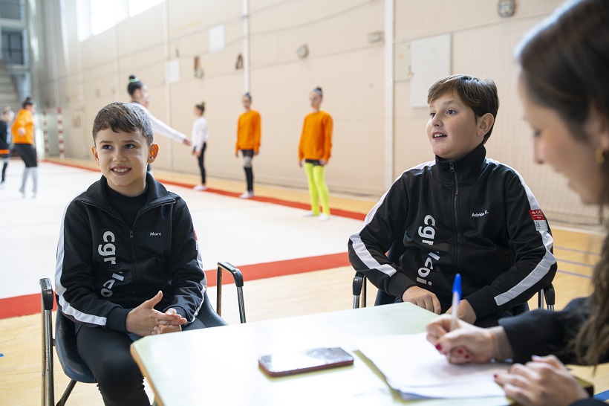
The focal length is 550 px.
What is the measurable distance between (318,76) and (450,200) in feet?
24.5

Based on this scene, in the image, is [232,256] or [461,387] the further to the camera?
[232,256]

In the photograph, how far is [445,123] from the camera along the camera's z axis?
1927mm

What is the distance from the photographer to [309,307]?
130 inches

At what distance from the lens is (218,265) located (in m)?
2.08

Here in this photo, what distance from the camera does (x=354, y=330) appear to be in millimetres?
1206

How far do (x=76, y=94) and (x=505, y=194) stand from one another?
69.6 ft

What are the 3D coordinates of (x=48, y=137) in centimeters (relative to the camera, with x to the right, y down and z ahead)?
(-1049, -269, 2255)

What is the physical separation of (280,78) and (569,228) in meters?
5.96

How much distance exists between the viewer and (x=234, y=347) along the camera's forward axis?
1.09 meters

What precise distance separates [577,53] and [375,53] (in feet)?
24.6

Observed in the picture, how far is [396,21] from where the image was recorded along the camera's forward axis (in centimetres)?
751

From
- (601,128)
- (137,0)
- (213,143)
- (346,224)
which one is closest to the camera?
(601,128)

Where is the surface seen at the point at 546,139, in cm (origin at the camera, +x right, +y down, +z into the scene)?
(36, -9, 81)

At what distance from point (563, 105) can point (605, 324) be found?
36 cm

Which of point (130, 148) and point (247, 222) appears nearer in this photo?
point (130, 148)

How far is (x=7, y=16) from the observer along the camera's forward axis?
22797mm

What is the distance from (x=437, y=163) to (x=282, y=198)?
6638mm

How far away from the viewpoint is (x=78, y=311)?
5.54 ft

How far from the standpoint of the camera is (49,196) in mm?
8914

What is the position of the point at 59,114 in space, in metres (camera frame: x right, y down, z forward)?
(-9.45, -3.40, 21.23)

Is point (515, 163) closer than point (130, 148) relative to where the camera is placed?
No

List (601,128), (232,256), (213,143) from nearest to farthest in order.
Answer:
(601,128)
(232,256)
(213,143)
